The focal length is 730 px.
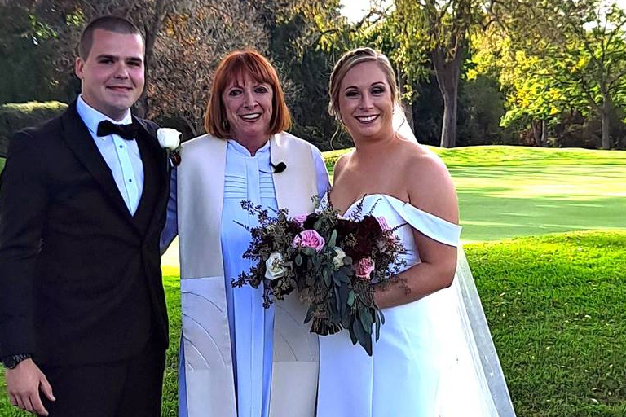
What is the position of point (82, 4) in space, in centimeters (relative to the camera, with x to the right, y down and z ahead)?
(-575, -510, 1814)

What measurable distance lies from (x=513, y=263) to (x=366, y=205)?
5782 mm

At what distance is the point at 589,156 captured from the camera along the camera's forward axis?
23.3 m

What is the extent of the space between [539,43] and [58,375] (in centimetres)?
2507

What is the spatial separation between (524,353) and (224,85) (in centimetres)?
400

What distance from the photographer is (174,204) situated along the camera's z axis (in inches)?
128

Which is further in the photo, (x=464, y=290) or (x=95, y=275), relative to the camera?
(x=464, y=290)

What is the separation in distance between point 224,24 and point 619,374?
1996cm

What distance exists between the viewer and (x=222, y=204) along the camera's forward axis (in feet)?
10.3

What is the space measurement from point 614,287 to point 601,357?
181cm

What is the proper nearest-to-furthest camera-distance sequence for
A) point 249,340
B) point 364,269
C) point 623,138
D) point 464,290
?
point 364,269 < point 249,340 < point 464,290 < point 623,138

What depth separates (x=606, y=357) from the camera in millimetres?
5932

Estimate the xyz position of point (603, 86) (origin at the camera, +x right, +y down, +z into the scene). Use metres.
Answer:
(15.03, -6.31, 38.29)

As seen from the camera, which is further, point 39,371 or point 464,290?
point 464,290

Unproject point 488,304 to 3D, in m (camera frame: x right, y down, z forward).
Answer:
(1.70, 0.93, 7.17)

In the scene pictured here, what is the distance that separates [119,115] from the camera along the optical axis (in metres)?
2.97

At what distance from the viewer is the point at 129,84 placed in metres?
2.94

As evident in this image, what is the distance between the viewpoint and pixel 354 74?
3087 millimetres

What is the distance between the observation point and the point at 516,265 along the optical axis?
27.2ft

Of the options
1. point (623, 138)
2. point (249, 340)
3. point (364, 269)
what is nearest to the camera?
point (364, 269)

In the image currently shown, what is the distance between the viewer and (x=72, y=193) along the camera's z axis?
279 centimetres

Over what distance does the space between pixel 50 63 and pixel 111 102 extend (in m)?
30.9

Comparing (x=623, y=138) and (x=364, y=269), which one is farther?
(x=623, y=138)
